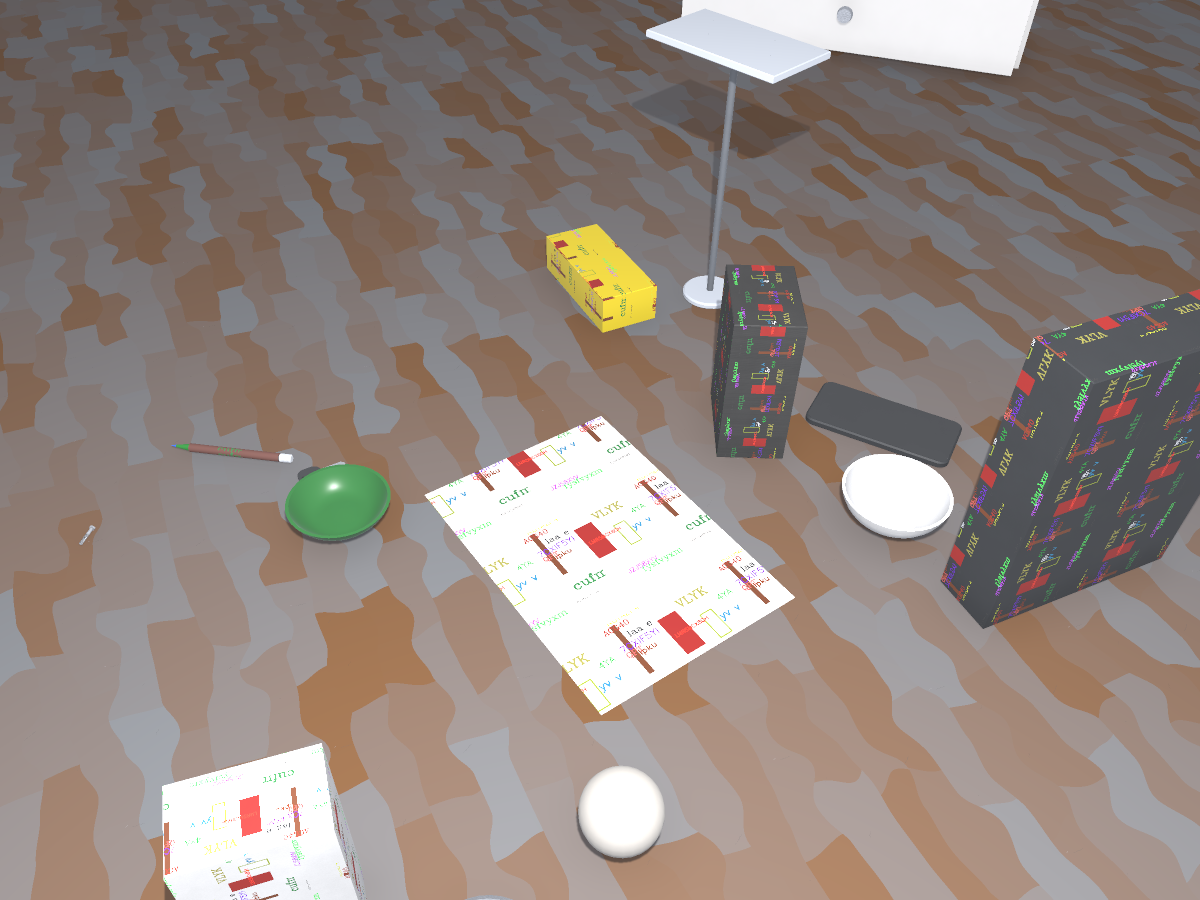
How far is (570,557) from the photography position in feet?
2.982

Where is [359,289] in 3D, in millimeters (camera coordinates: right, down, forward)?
(-296, -197, 1224)

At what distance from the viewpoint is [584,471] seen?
0.993 m

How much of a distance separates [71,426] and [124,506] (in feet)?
0.484

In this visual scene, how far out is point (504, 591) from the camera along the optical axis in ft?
2.882

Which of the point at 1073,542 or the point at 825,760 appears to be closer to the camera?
the point at 825,760

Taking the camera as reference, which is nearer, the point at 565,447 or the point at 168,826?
the point at 168,826

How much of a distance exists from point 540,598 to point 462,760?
0.544ft

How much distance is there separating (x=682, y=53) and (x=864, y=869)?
1.496m

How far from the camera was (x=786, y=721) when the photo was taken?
0.787 m

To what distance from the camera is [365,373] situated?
1.102 m

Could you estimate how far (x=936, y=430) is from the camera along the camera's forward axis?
1.036 m

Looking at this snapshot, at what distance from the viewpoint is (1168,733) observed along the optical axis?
0.785 meters

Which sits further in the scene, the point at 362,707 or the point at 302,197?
the point at 302,197

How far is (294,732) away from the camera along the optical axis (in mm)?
772

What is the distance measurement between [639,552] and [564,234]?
49.2 cm

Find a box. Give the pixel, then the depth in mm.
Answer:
[757, 360], 927 mm

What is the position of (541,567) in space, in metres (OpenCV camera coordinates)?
(-0.053, 0.106, 0.900)

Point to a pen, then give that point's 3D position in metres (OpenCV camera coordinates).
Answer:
[236,452], at (-0.363, 0.003, 0.993)
